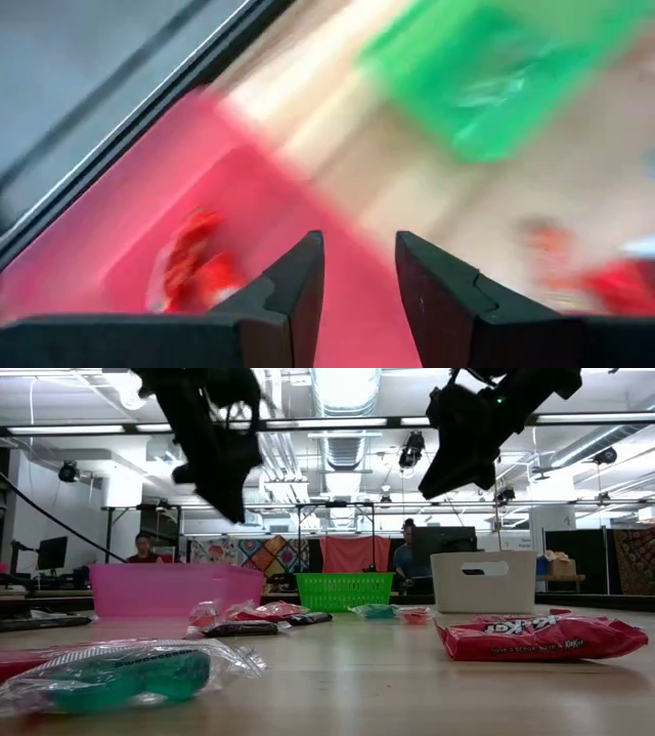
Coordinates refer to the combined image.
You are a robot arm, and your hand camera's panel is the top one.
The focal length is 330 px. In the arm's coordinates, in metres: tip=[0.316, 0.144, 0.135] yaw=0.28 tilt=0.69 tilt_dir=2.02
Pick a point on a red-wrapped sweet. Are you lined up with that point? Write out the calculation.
Red-wrapped sweet: pixel (195, 268)
Where the gripper would land if lowered vertically: (371, 274)
Gap right in the picture ≈ -0.131 m
Gap up in the picture ≈ 0.005 m
Picture right, in the arm's axes = (cos(yaw), sin(yaw)) = (cos(0.28), sin(0.28)) = (0.961, 0.276)
Picture up, in the arm's axes = (-sin(yaw), cos(yaw)) = (-0.276, 0.961)
Move = gap right × picture right + gap up × picture up = -0.131 × (0.961, 0.276) + 0.005 × (-0.276, 0.961) = (-0.127, -0.031) m
New position = tip + move = (0.316, 0.144) + (-0.127, -0.031) = (0.189, 0.113) m
Length of the move = √((-0.127)² + (-0.031)²) = 0.131 m
Lined up (within 0.02 m)? 0.131 ≥ 0.02, so no
